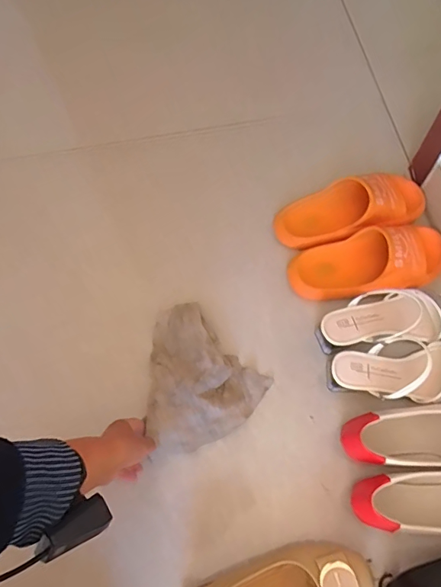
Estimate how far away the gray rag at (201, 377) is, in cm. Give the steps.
Edge pixels: (192, 302), (192, 451)
Real size across the view ≈ 22.5 cm
Size in the image = 451 - 302 = 149 px
Focal length ≈ 450 px
Depth = focal length * real size / size in the image = 450 * 22.5 / 149 = 68.0 cm
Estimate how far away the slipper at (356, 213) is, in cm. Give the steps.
Edge pixels: (272, 226), (421, 189)
Real size across the view ≈ 25.9 cm
Size in the image = sqrt((421 - 272)^2 + (226 - 189)^2) = 154 px
Depth = focal length * real size / size in the image = 450 * 25.9 / 154 = 75.7 cm
